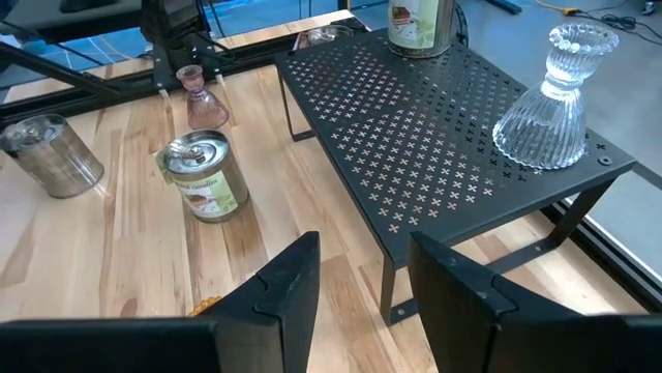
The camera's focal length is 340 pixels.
Prompt: From the fingertips, how far forward (along the gripper axis) is the black perforated stand at (403, 114), in cm? Roughly is fine. Just the number.
Response: 23

Prompt: Please give the horizontal and the vertical move that line up the jaws with the black perforated stand at (403, 114). Give it in cm. Roughly is fine. Just the number. Positive means right and down.
Response: [+5, -1]

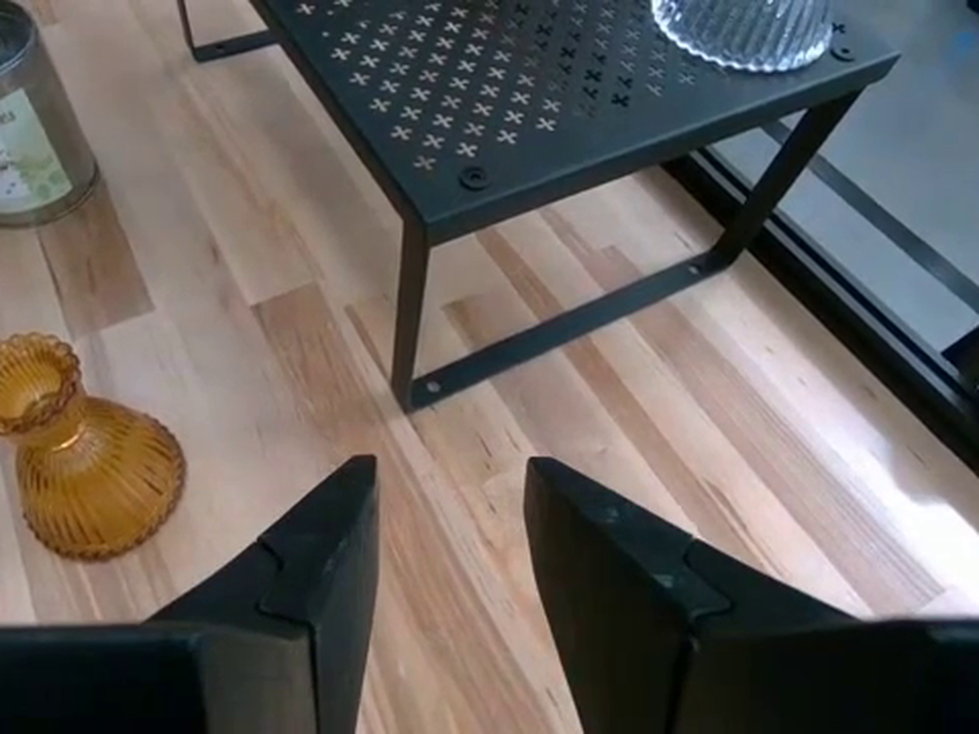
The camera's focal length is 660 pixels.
Prompt: From the fingertips, how far forward (along the gripper axis) is the ribbed bowl at (747, 33), in cm? Roughly is fine. Just the number.
Response: 18

Prompt: Please give the horizontal and the vertical move that line up the jaws with the ribbed bowl at (747, 33). Give it in cm. Roughly is fine. Just the number. Count right and down as positive.
Response: [+12, -9]

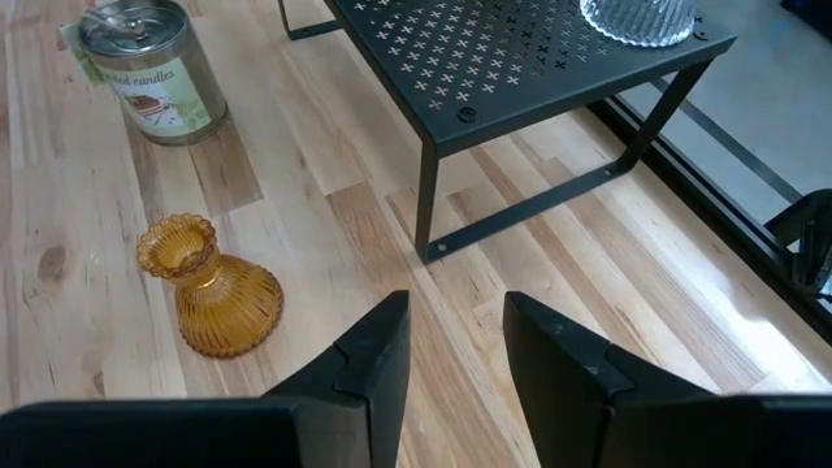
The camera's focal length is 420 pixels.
Prompt: From the fingertips, how far forward (along the gripper axis) is the silvery can, in cm? Roughly is fine. Just the number.
Response: 23

Prompt: Please give the horizontal and the vertical move that line up the jaws with the silvery can. Give it in cm. Roughly is fine. Just the number. Count right and down as positive.
Response: [-22, -8]

